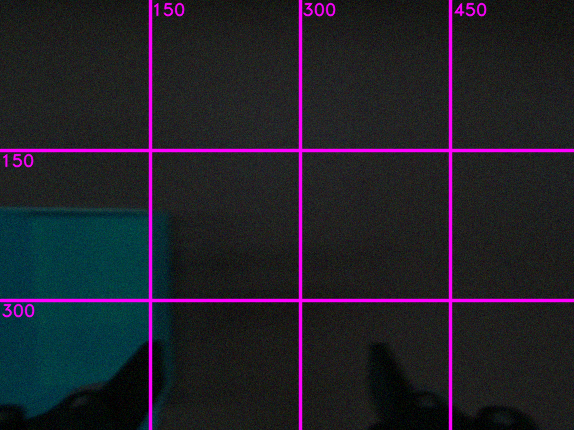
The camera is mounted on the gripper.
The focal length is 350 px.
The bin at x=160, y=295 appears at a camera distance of 522 millimetres.
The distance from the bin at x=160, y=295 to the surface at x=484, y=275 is 531 millimetres.
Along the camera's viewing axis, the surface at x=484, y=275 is 589 millimetres out.
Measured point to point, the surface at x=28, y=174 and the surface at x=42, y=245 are 117 millimetres apart.
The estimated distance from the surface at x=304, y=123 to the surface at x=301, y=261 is 225 millimetres.
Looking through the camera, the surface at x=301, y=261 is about 579 millimetres away.
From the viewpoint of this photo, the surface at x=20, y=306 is 539 millimetres away.
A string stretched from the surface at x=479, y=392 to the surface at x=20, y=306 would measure 781 millimetres.
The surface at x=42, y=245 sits 562 millimetres from the camera.
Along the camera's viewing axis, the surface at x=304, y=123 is 558 millimetres out.
